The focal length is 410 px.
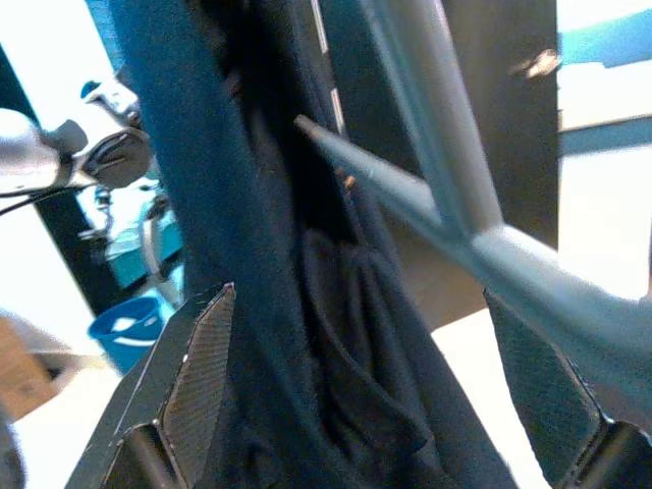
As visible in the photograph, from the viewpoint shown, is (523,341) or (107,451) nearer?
(107,451)

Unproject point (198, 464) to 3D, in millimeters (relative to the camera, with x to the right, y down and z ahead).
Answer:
(-24, 42, 77)

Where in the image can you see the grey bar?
(428,142)

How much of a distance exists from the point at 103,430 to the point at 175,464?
0.013 metres

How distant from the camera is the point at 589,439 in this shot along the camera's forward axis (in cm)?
6.6

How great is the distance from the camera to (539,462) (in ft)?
0.251

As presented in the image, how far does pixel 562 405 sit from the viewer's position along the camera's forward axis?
73 mm

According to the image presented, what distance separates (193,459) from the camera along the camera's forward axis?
2.93 inches

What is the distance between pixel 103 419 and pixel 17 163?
1.047 ft

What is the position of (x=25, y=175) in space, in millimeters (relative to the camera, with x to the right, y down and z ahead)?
(-229, -49, 318)

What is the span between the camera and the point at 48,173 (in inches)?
13.12

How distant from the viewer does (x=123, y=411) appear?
0.223ft

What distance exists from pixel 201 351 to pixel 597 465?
72 mm

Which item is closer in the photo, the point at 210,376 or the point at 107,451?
the point at 107,451

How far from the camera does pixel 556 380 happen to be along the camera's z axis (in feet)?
0.246

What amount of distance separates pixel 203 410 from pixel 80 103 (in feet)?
1.187

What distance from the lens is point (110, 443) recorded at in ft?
0.207
